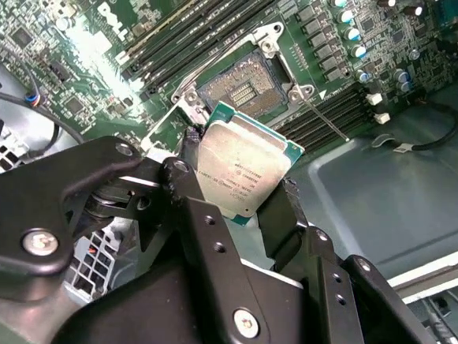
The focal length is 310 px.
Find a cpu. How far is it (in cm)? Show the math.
Location: (240, 170)
Edges: (199, 144), (275, 188)
Apparent size = √((275 - 199)² + (188 - 144)²) = 88 px
Real size ≈ 4.2 cm
Distance = focal length · real size / apparent size = 310 · 4.2 / 88 = 14.8 cm
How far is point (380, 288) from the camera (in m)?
0.102
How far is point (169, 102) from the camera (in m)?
0.262
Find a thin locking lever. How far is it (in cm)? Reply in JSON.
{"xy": [325, 119], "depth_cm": 27.0}
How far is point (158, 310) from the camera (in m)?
0.064
